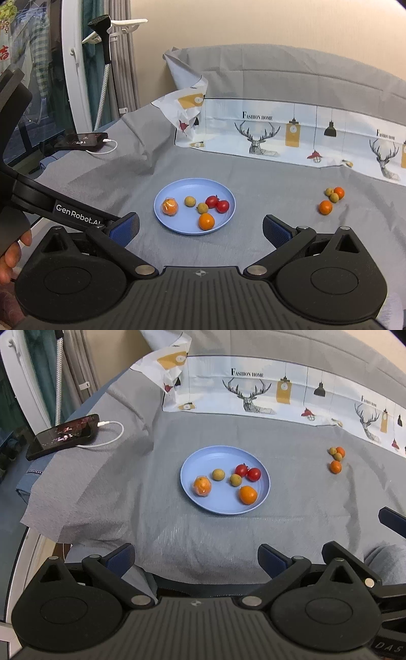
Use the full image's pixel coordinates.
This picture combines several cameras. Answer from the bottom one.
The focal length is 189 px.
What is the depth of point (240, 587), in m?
0.31
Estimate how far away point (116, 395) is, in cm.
34.2
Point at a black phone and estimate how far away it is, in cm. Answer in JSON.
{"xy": [63, 435], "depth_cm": 26.3}
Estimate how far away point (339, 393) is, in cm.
52.9
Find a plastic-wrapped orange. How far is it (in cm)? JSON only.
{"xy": [202, 486], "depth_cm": 36.6}
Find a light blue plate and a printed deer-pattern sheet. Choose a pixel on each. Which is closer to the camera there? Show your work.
Light blue plate: at (200, 456), depth: about 44.1 cm
Printed deer-pattern sheet: at (253, 393), depth: about 63.3 cm
Depths: 44.1 < 63.3
Answer: light blue plate
